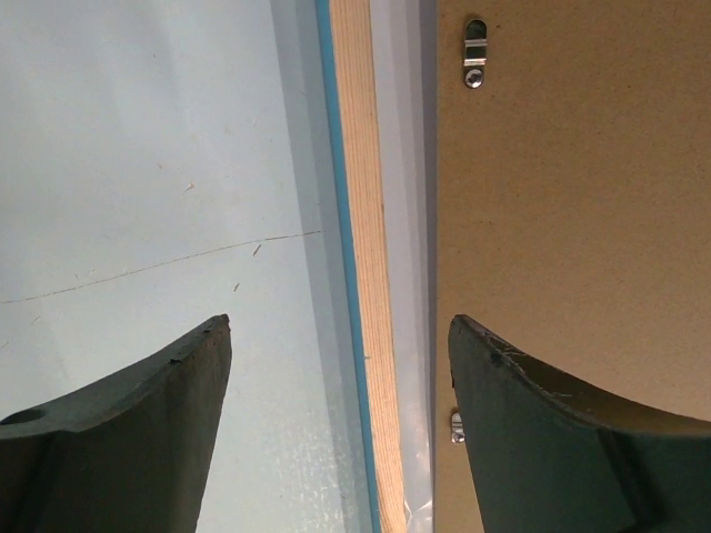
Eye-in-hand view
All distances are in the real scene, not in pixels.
### Measure the straight-line distance from point column 652, row 490 to point column 686, row 200. Answer in a sentence.
In the real scene, point column 652, row 490 and point column 686, row 200 are separated by 17.9 cm, point to point.

### Work out which of point column 380, row 352 and point column 652, row 490 is closer to the camera. Answer in a sentence.
Looking at point column 380, row 352 and point column 652, row 490, what sits nearer the lens is point column 652, row 490.

### Tell me the distance from the camera to point column 194, row 364. Answer in a sentence.
Relative to the camera, point column 194, row 364 sits at a depth of 11.1 cm.

### If I drew a straight line from point column 380, row 352 to point column 194, row 364, how long would it be? Answer in a sentence.
Point column 380, row 352 and point column 194, row 364 are 13.8 cm apart.

### How far into the scene is point column 410, row 136, counting from the camera? Answer in a sentence.
The range from the camera to point column 410, row 136 is 20.4 cm.

